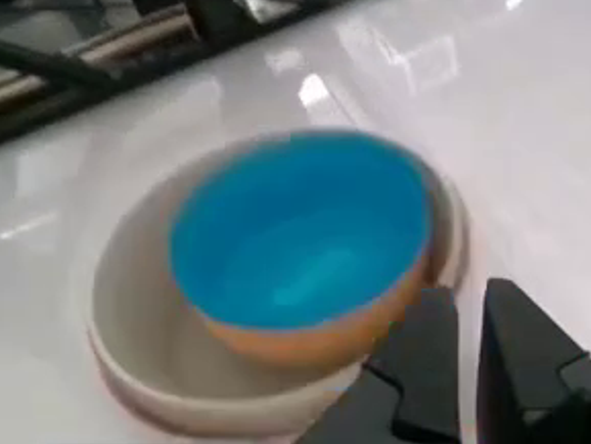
Guess how far the blue bowl is from the lens. Roughly is fine.
=> approximately 0.37 m
the blue bowl, width
Roughly is fine.
=> approximately 0.13 m
